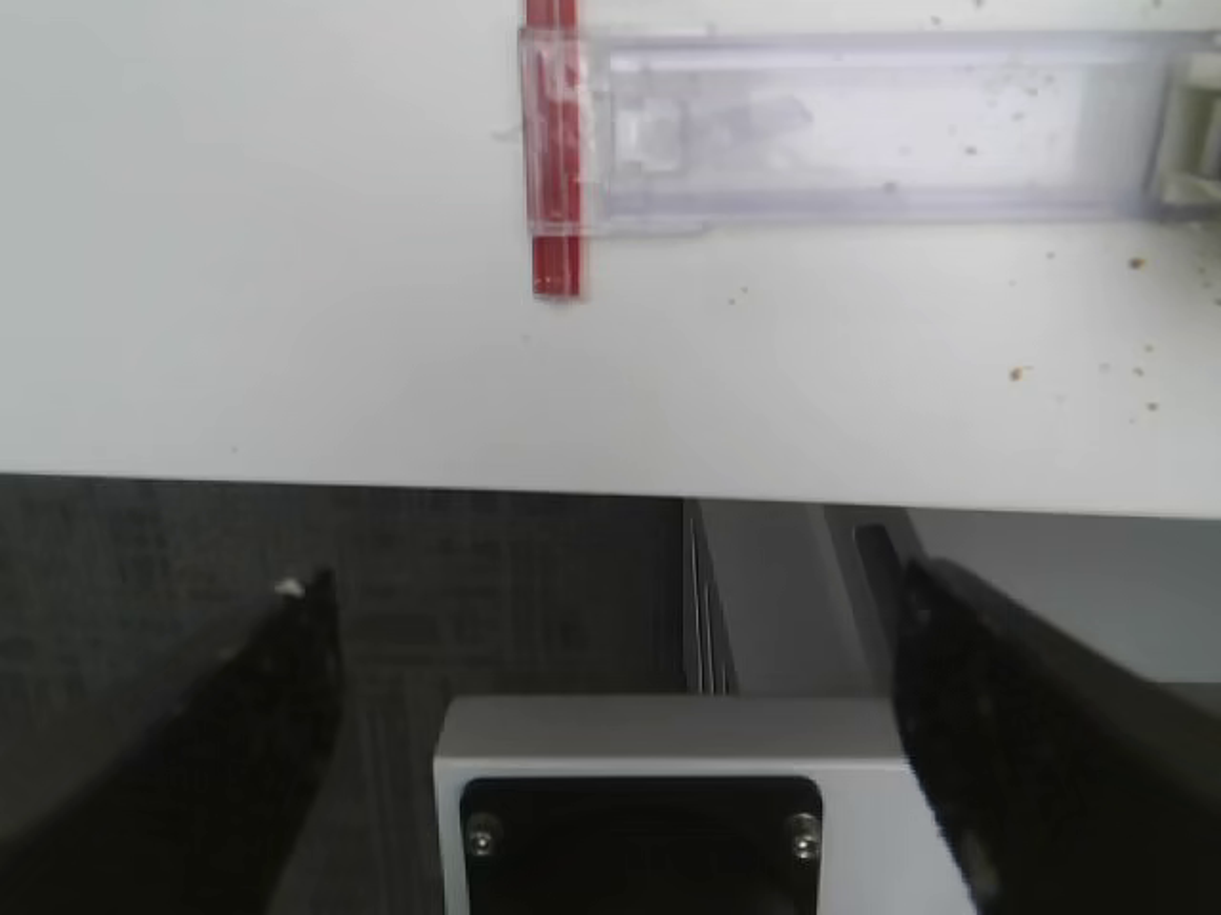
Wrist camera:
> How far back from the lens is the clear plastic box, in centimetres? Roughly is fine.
~19 cm.
